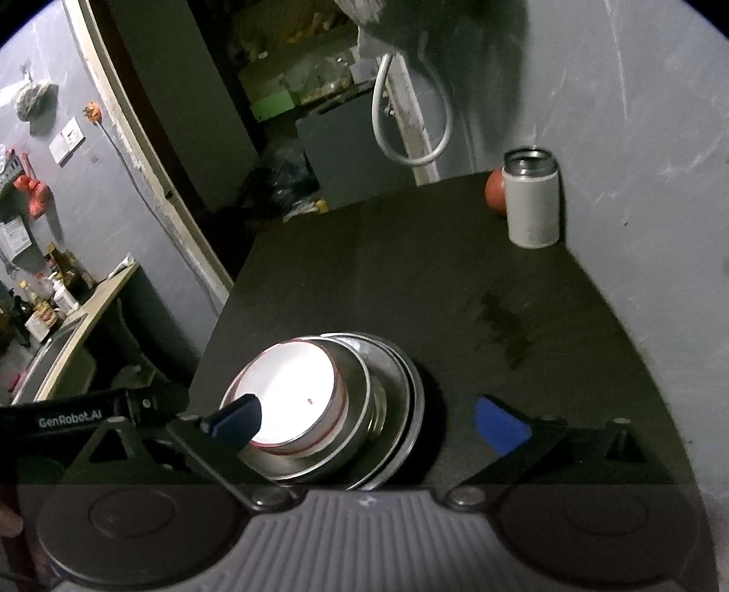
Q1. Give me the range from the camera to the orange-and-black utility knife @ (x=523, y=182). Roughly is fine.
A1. I can't find the orange-and-black utility knife in this picture.

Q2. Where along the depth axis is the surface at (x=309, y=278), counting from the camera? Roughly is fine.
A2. About 47 cm from the camera.

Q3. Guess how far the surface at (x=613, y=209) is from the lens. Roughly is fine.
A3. 23 cm, roughly.

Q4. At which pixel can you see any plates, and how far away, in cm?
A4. (x=410, y=410), 24 cm

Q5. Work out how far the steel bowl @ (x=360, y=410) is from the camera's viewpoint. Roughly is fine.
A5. The camera is 21 cm from the steel bowl @ (x=360, y=410).

